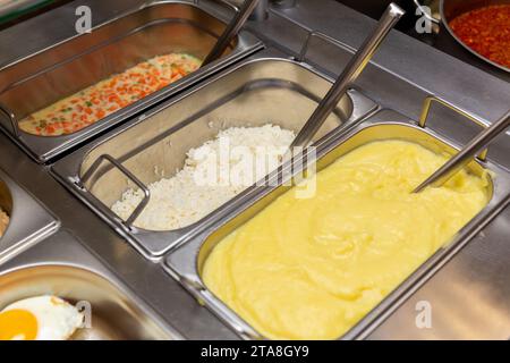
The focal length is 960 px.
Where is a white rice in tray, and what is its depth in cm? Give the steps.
Position in the image: (209, 177)
Opposite edges: (122, 218), (292, 132)
Size in the image = √((292 - 122)² + (218 - 132)²) = 191 px
Real size ≈ 20.2 cm
Depth = focal length · real size / size in the image = 960 · 20.2 / 191 = 101.5 cm
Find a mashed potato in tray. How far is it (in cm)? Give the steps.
Position in the image: (340, 243)
Opposite edges: (227, 304), (465, 172)
Size in the image = √((465 - 227)² + (304 - 172)²) = 272 px
Real size ≈ 24.8 cm
Depth = focal length · real size / size in the image = 960 · 24.8 / 272 = 87.5 cm
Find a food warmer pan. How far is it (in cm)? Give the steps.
Position in the image: (189, 131)
Opposite edges: (76, 194), (321, 76)
Size in the image = √((321 - 76)² + (194 - 76)²) = 272 px
Real size ≈ 28.8 cm
Depth = focal length · real size / size in the image = 960 · 28.8 / 272 = 101.6 cm
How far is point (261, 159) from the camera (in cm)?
103.7
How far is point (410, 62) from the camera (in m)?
1.03
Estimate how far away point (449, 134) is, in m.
0.96
